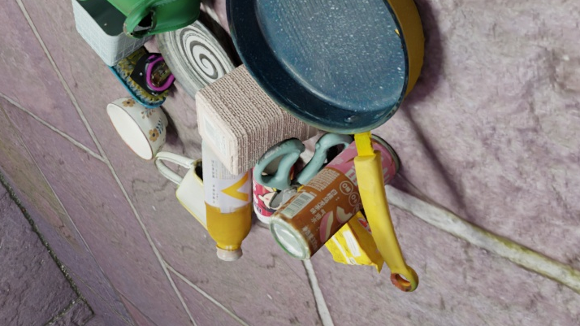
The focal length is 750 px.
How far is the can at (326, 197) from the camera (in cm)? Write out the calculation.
Opposite edges: (280, 245), (389, 144)
Real size across the view ≈ 15.4 cm
Apparent size = √((389 - 280)² + (245 - 144)²) = 149 px
Depth = focal length · real size / apparent size = 750 · 15.4 / 149 = 77.5 cm
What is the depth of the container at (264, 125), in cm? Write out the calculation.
Opposite edges: (195, 96), (317, 133)
Real size across the view ≈ 13.9 cm
Apparent size = √((317 - 195)² + (133 - 96)²) = 127 px
Depth = focal length · real size / apparent size = 750 · 13.9 / 127 = 82.1 cm
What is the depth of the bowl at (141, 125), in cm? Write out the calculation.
Opposite edges: (139, 103), (139, 156)
Real size across the view ≈ 8.8 cm
Apparent size = 156 - 103 = 53 px
Depth = focal length · real size / apparent size = 750 · 8.8 / 53 = 124.5 cm
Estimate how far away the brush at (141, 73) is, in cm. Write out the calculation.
Opposite edges: (128, 54), (161, 105)
Real size across the view ≈ 9.1 cm
Apparent size = √((161 - 128)² + (105 - 54)²) = 61 px
Depth = focal length · real size / apparent size = 750 · 9.1 / 61 = 111.9 cm
